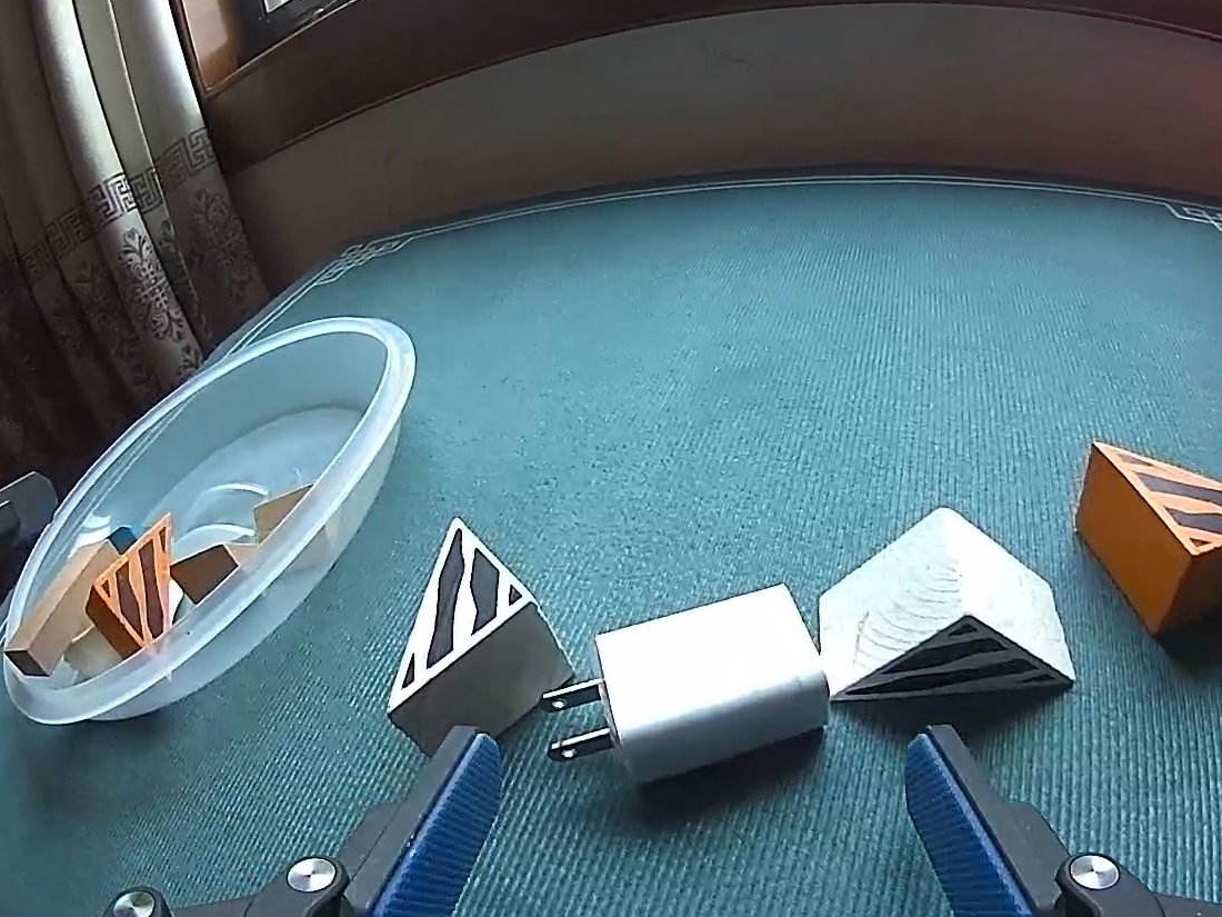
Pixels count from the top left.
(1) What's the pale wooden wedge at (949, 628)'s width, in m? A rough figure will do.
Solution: roughly 0.04 m
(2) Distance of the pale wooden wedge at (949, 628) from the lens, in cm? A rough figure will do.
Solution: About 12 cm.
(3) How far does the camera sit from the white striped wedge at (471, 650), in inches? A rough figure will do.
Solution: It's about 5 in away.
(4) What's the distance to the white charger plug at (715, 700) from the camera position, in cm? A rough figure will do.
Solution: About 12 cm from the camera.
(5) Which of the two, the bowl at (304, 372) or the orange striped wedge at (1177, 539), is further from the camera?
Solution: the bowl
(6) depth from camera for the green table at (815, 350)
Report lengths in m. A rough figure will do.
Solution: Around 0.24 m.
